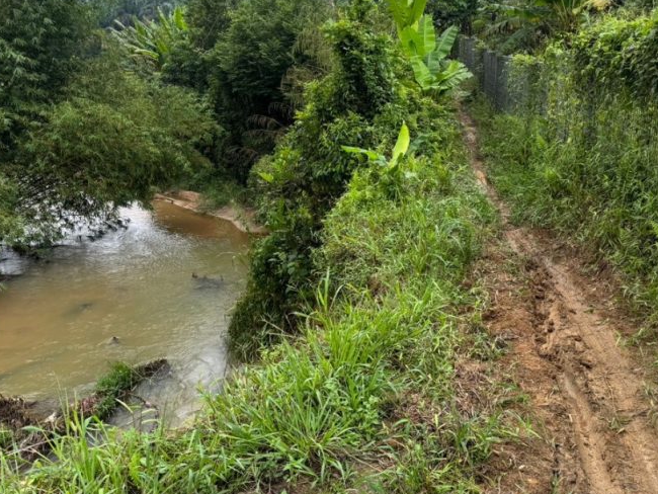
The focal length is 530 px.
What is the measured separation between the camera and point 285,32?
1589 cm

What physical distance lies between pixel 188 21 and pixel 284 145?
14.4 metres

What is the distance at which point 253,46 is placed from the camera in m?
16.2

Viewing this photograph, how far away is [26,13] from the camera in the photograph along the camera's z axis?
11262 mm

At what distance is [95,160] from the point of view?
39.6 ft

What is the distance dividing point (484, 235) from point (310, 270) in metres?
2.08

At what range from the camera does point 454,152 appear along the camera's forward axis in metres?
8.83

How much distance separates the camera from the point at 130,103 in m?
13.0

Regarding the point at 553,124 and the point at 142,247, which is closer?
the point at 553,124

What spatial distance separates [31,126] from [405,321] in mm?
10876

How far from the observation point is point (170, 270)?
1227 cm

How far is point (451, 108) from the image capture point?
488 inches

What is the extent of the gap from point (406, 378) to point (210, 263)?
397 inches

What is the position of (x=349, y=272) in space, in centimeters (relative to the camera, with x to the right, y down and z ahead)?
(20, 24, 504)

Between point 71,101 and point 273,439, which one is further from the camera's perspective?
point 71,101

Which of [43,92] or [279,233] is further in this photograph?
[43,92]

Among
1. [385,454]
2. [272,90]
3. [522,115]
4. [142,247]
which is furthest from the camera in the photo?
[272,90]

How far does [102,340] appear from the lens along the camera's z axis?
8993 millimetres

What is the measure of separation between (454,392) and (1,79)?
39.6 ft

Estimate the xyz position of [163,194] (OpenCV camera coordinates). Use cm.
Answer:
(-608, -193, 1934)

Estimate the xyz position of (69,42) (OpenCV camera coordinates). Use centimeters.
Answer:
(-615, -486, 1231)

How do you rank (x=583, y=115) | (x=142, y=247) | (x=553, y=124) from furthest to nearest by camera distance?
1. (x=142, y=247)
2. (x=553, y=124)
3. (x=583, y=115)

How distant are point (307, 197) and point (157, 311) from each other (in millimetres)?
4222
